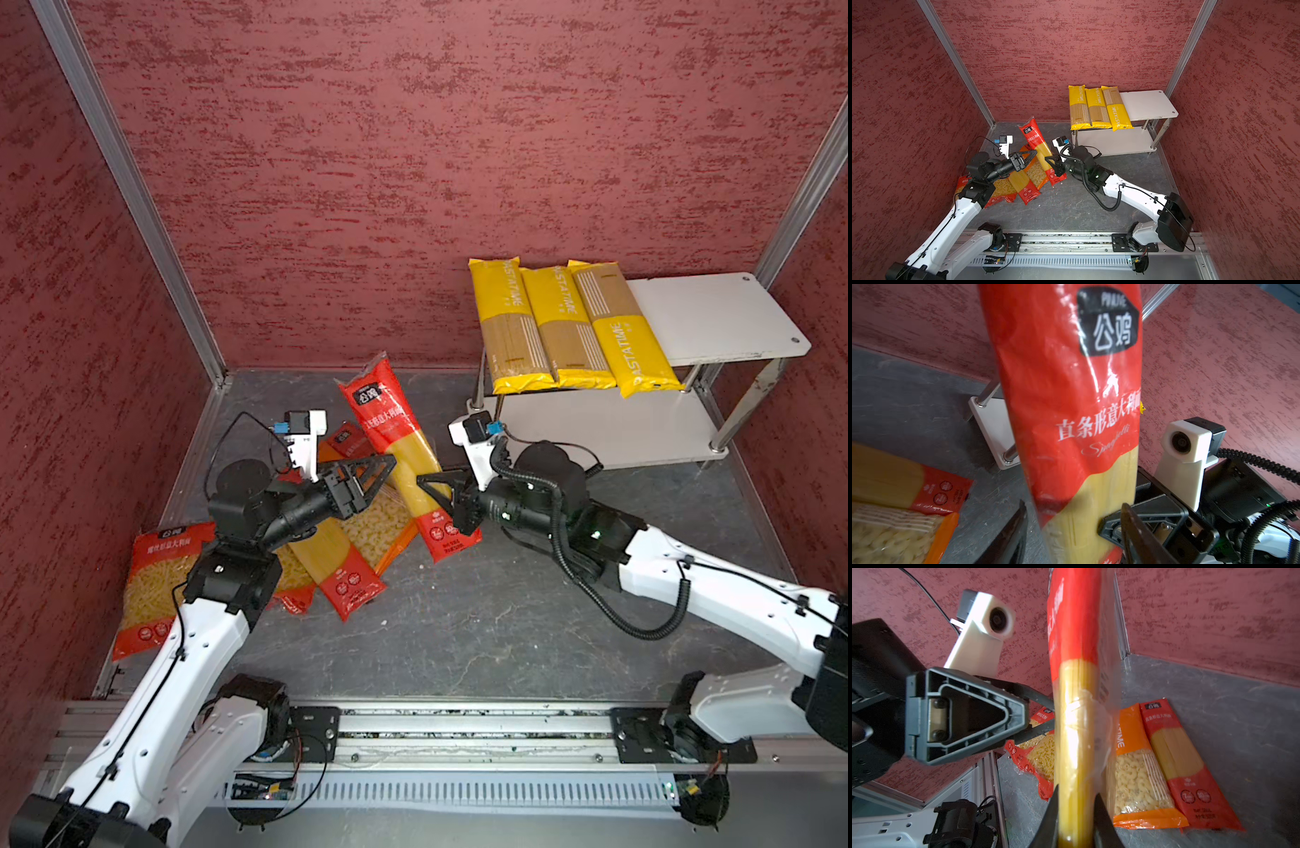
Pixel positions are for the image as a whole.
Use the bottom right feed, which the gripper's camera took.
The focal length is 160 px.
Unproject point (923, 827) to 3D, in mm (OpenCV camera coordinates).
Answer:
(-260, 201, 273)

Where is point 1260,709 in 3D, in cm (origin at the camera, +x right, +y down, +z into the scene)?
(41.7, 1.2, 35.1)

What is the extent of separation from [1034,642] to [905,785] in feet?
2.071

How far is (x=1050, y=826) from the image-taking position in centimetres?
5.7

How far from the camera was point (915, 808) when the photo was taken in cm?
54.3

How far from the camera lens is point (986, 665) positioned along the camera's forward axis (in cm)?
16.7

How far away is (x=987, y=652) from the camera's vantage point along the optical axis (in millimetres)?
162

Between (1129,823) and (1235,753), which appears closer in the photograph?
(1129,823)

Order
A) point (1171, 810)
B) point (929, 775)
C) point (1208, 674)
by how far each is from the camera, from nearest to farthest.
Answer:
point (1171, 810)
point (1208, 674)
point (929, 775)

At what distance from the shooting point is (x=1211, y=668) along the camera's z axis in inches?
19.73

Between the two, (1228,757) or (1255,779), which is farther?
(1228,757)

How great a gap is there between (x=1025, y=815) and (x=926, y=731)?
379 millimetres

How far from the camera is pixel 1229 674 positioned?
1.458 ft

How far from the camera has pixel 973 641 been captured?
14.9 cm

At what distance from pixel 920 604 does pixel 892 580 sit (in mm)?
55

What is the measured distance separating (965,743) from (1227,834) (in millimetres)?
384

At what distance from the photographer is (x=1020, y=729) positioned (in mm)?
98
